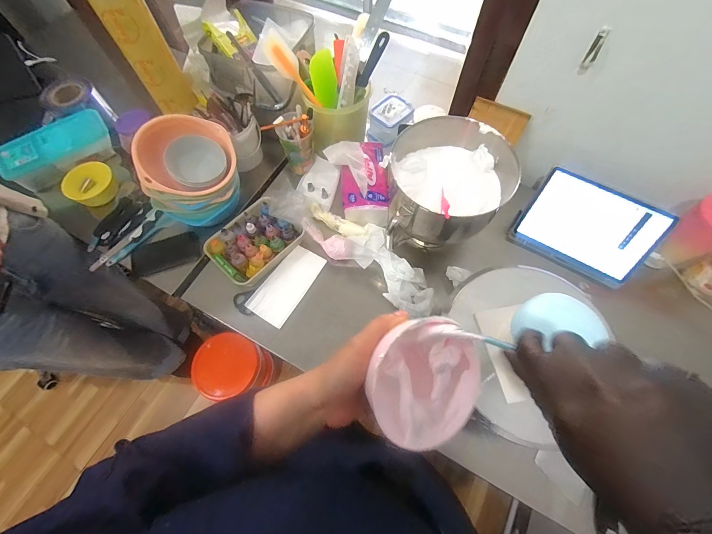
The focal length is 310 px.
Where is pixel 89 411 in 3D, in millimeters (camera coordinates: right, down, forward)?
(-1065, 577, 1247)

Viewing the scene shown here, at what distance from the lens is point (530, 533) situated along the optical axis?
1.023 metres

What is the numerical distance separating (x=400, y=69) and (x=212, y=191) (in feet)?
5.693

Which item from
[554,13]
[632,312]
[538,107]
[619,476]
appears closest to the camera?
[619,476]

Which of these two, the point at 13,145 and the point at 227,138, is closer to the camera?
the point at 227,138

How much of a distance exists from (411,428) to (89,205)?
3.104 ft

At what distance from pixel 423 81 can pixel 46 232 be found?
2.024m

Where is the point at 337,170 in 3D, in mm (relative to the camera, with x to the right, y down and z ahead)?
(-50, -253, 827)

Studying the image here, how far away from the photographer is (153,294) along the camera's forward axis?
1023 millimetres

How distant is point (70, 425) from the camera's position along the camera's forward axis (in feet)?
4.032

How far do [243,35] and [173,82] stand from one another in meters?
0.237

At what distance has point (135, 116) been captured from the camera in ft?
2.660

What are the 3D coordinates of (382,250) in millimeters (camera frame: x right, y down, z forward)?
(63, -38, 734)

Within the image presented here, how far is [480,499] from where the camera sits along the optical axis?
1.154 m

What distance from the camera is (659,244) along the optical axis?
0.667 meters

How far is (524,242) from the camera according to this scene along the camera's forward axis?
75.0cm

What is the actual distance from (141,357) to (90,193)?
1.998 ft

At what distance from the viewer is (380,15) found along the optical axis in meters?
0.676

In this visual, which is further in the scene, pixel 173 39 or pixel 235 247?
pixel 173 39

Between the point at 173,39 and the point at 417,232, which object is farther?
the point at 173,39

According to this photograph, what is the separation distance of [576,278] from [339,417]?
676 millimetres

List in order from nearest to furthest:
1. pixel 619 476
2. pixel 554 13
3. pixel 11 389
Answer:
pixel 619 476
pixel 554 13
pixel 11 389

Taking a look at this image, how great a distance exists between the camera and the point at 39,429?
1.225 metres
